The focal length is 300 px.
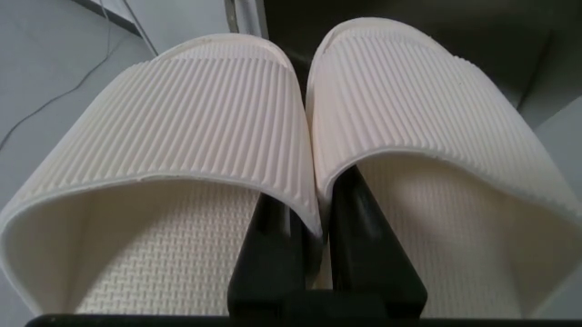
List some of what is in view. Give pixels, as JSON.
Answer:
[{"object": "thin cable", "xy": [108, 40]}]

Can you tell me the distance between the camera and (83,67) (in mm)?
1353

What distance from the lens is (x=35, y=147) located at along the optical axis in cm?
117.7

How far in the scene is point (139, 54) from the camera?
47.53 inches

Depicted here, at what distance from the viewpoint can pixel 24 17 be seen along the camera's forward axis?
1.552 metres

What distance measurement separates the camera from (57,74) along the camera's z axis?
4.434 feet

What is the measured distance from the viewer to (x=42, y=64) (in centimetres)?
138.9

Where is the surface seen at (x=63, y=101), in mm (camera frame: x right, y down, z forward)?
(-968, -255, 1273)

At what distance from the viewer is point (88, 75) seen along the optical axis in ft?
4.351

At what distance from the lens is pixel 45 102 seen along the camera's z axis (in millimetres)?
1279
